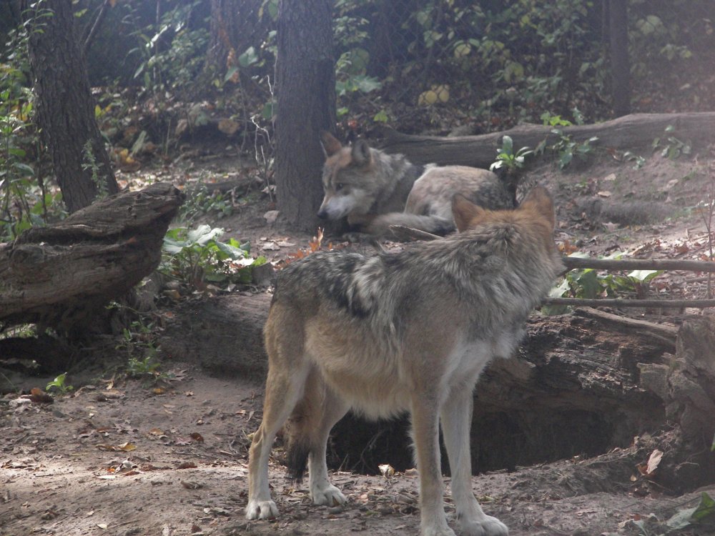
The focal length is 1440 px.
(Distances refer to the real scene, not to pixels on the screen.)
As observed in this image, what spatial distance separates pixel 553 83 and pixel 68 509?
18.6 meters

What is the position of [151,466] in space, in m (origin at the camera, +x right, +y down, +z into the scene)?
(-1.40, 1.35, 9.76)

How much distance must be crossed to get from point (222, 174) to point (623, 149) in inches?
289

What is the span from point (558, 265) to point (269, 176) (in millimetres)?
14061

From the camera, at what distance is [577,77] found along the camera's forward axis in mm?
26141

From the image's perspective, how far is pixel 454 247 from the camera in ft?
25.6

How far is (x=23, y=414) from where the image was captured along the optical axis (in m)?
11.2

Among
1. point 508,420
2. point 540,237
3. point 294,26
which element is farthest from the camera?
point 294,26

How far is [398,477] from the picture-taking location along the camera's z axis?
9.80 metres

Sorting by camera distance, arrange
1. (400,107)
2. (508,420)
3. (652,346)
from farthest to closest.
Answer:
(400,107) > (508,420) > (652,346)

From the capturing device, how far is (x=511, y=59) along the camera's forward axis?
27.4m

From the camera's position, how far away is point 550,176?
65.4 ft

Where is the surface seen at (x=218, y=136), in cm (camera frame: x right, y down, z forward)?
(-256, -243, 2652)

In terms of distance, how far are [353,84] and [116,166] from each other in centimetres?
516

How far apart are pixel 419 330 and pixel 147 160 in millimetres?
19546

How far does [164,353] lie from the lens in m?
13.2

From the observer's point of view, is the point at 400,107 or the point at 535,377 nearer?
the point at 535,377

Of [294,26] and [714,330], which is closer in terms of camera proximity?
[714,330]

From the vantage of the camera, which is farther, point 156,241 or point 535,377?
point 156,241

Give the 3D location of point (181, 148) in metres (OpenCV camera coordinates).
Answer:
(-3.22, -2.19, 26.34)

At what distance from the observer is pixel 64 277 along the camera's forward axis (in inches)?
457

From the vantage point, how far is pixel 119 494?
8.44m

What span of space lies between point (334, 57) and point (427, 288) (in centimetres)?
1185
